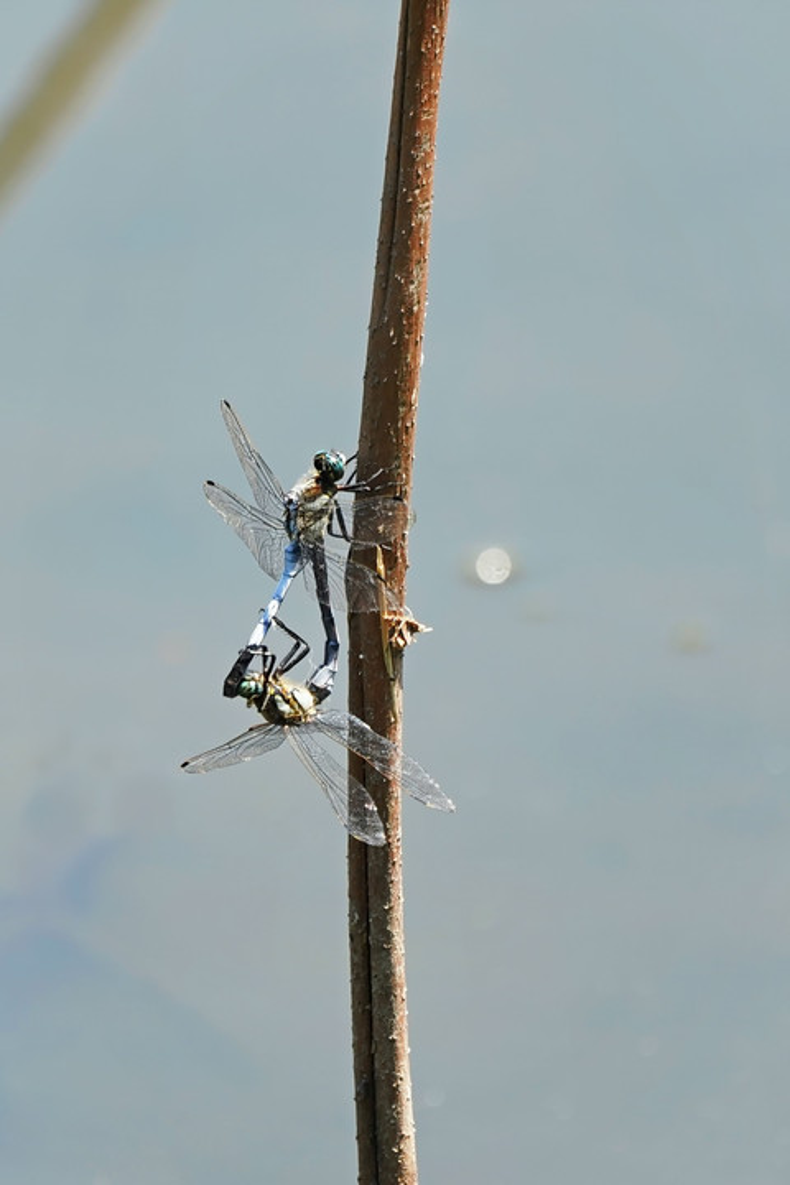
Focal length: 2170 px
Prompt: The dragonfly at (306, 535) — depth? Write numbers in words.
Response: three hundred ninety-eight millimetres

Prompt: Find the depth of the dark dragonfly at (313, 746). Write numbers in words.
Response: three hundred eighty-nine millimetres

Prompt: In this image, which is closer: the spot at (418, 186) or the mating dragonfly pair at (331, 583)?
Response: the spot at (418, 186)

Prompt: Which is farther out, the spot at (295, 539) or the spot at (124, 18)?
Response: the spot at (295, 539)

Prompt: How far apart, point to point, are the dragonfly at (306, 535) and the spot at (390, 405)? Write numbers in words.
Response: sixty-six millimetres

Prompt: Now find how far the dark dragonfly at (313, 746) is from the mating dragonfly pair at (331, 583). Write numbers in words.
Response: thirty millimetres

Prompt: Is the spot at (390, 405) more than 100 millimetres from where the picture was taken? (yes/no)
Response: yes

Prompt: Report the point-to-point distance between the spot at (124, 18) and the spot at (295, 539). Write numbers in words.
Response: one hundred ten millimetres

